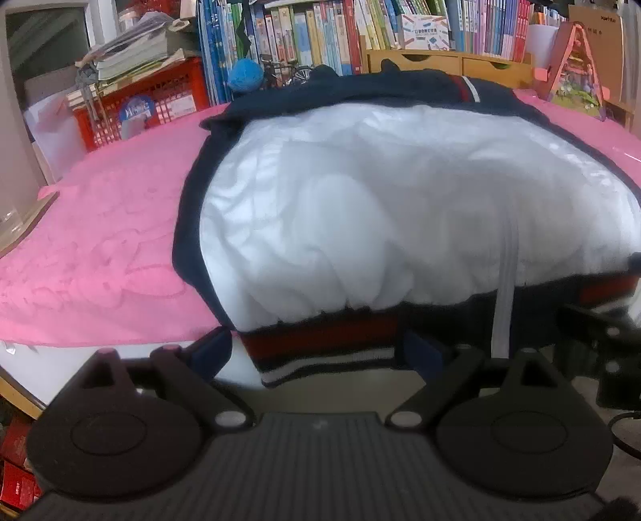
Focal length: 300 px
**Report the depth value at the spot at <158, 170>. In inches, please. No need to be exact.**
That's 12 in.

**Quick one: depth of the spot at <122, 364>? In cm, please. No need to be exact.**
8 cm, roughly.

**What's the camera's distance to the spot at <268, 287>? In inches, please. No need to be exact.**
Roughly 5 in.

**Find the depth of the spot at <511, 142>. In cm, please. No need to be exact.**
The spot at <511, 142> sits about 22 cm away.

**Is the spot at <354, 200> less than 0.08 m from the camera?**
No.

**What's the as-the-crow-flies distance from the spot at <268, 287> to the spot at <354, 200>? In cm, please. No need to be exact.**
Looks like 6 cm.

